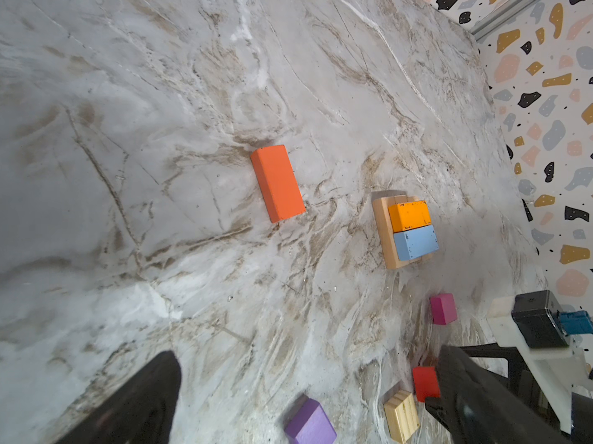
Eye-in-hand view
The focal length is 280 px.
Input: Starting your eye at the arched notch in the image and moving it to the orange-red long block seen at (278, 182), does your gaze move left or right?
[A] left
[B] right
Output: A
Input: Which word wrongly describes where the magenta cube seen at (443, 309) is relative to the purple cube seen at (311, 422), right or left?
[A] right
[B] left
Output: B
Input: Shifting my gaze from the magenta cube seen at (443, 309) to the purple cube seen at (311, 422) in this shot, do my eyes move right or left?
[A] left
[B] right
Output: A
Input: When handing tools across in bottom-to-top image order, which of the purple cube seen at (311, 422) or the orange-red long block seen at (278, 182) passes over first?
[A] the orange-red long block
[B] the purple cube
Output: B
Input: If the blue block seen at (415, 242) tows the orange-red long block seen at (278, 182) behind it, which way is the pair heading in the image, right or left?
[A] right
[B] left
Output: A
